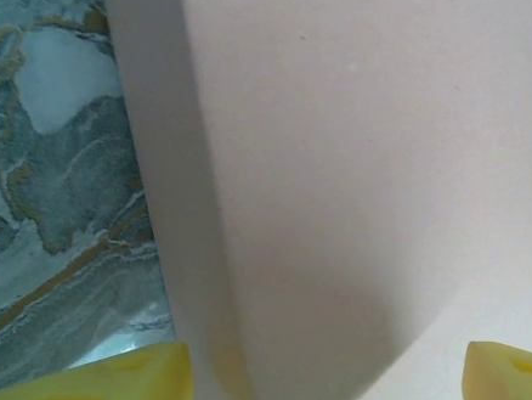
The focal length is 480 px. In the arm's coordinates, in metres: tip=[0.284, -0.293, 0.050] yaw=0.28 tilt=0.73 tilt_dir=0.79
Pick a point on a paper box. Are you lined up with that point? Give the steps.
Paper box: pixel (367, 82)
Spot straight below the gripper: (327, 368)
Gap right in the image ~ 0.002 m
Gap up in the image ~ 0.055 m
Image right, in the arm's axes = (cos(yaw), sin(yaw)) = (cos(0.28), sin(0.28)) = (0.961, 0.276)
Image up, in the arm's axes = (-sin(yaw), cos(yaw)) = (-0.276, 0.961)
Move = gap right * image right + gap up * image up = 0.002 * (0.961, 0.276) + 0.055 * (-0.276, 0.961) = (-0.013, 0.053) m
New position = tip + move = (0.284, -0.293) + (-0.013, 0.053) = (0.271, -0.240) m
Length of the move = sqrt((-0.013)**2 + 0.053**2) = 0.055 m
Lined up (within 0.02 m)? 0.055 >= 0.02, so no
